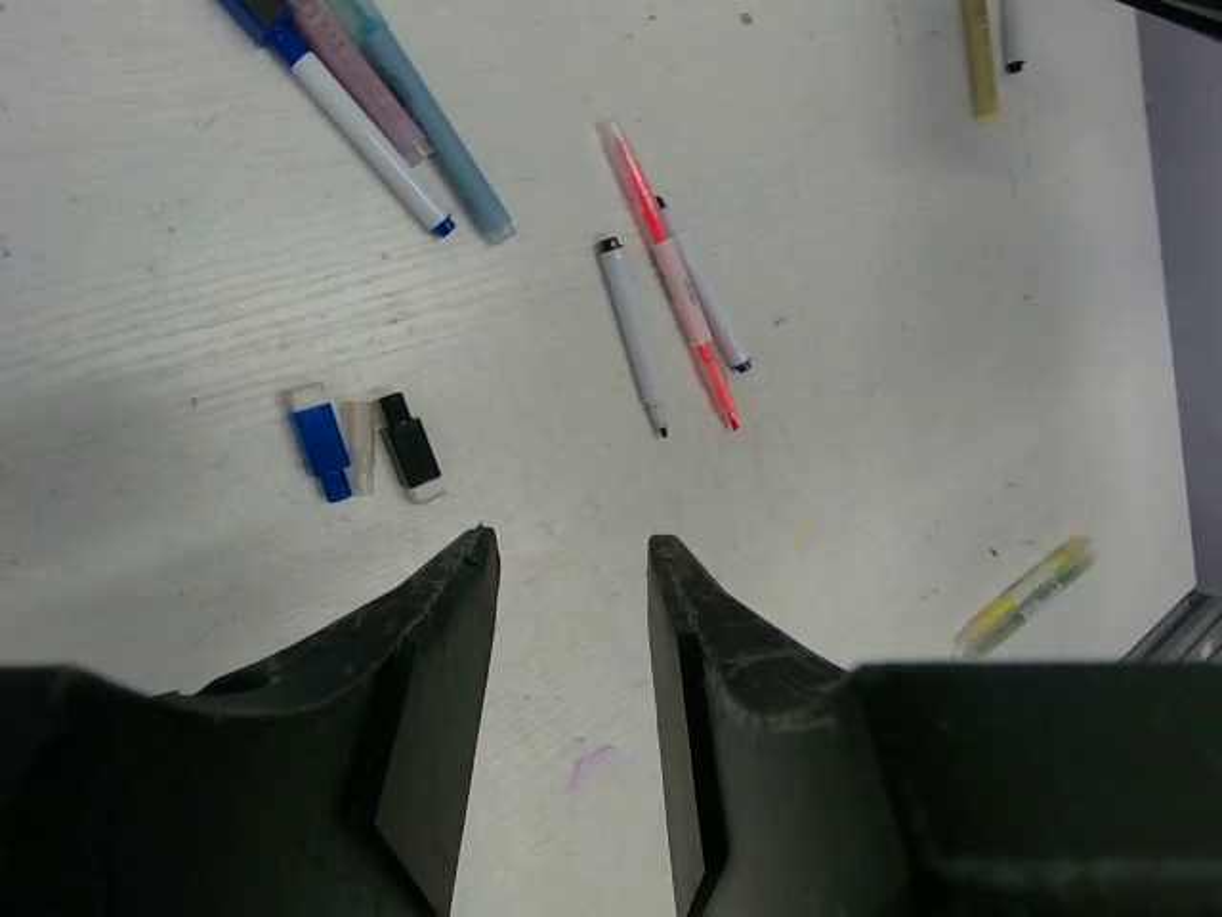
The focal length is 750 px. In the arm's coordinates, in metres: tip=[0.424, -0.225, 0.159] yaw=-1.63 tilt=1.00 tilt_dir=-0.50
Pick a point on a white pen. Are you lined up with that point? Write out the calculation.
White pen: pixel (617, 272)
Spot straight below the gripper: (366, 506)
Error right in the image ≈ 0.101 m
Error up in the image ≈ 0.094 m
Image right, in the arm's axes = (cos(yaw), sin(yaw)) = (cos(-1.63), sin(-1.63)) = (-0.059, -0.998)
Image up, in the arm's axes = (-sin(yaw), cos(yaw)) = (0.998, -0.059)
Move = error right × image right + error up × image up = 0.101 × (-0.059, -0.998) + 0.094 × (0.998, -0.059) = (0.088, -0.106) m
Target = tip + move = (0.424, -0.225) + (0.088, -0.106) = (0.512, -0.331) m
Distance to move = √(0.088² + (-0.106)²) = 0.138 m
Lined up (within 0.02 m)? 0.138 ≥ 0.02, so no
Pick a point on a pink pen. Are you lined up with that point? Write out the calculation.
Pink pen: pixel (371, 96)
Spot straight below the gripper: (366, 506)
Error right in the image ≈ -0.002 m
Error up in the image ≈ 0.140 m
Image right, in the arm's axes = (cos(yaw), sin(yaw)) = (cos(-1.63), sin(-1.63)) = (-0.059, -0.998)
Image up, in the arm's axes = (-sin(yaw), cos(yaw)) = (0.998, -0.059)
Move = error right × image right + error up × image up = -0.002 × (-0.059, -0.998) + 0.140 × (0.998, -0.059) = (0.140, -0.006) m
Target = tip + move = (0.424, -0.225) + (0.140, -0.006) = (0.564, -0.231) m
Distance to move = √(0.140² + (-0.006)²) = 0.140 m
Lined up (within 0.02 m)? 0.140 ≥ 0.02, so no
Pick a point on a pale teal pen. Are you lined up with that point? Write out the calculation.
Pale teal pen: pixel (405, 75)
Spot straight below the gripper: (366, 506)
Error right in the image ≈ 0.009 m
Error up in the image ≈ 0.150 m
Image right, in the arm's axes = (cos(yaw), sin(yaw)) = (cos(-1.63), sin(-1.63)) = (-0.059, -0.998)
Image up, in the arm's axes = (-sin(yaw), cos(yaw)) = (0.998, -0.059)
Move = error right × image right + error up × image up = 0.009 × (-0.059, -0.998) + 0.150 × (0.998, -0.059) = (0.149, -0.018) m
Target = tip + move = (0.424, -0.225) + (0.149, -0.018) = (0.573, -0.243) m
Distance to move = √(0.149² + (-0.018)²) = 0.150 m
Lined up (within 0.02 m)? 0.150 ≥ 0.02, so no
